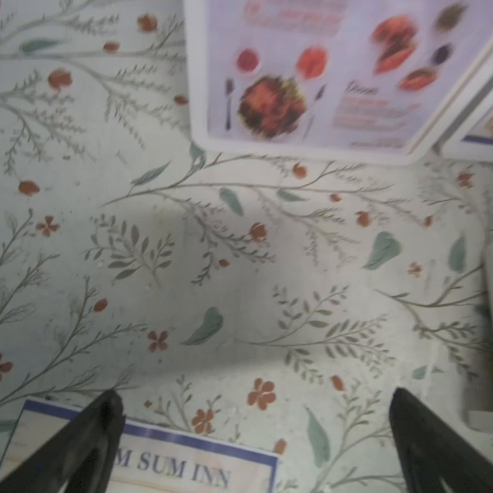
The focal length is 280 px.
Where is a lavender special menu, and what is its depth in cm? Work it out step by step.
Position in the image: (342, 74)
Endpoints: (208, 76), (462, 76)
Size in pixels = 462 - 208 = 254 px
Actual size ≈ 13.5 cm
Depth = focal length × actual size / size in pixels = 280 × 13.5 / 254 = 14.9 cm
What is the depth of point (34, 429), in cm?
14.4
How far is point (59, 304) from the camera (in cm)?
15.8
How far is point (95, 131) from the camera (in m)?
0.182
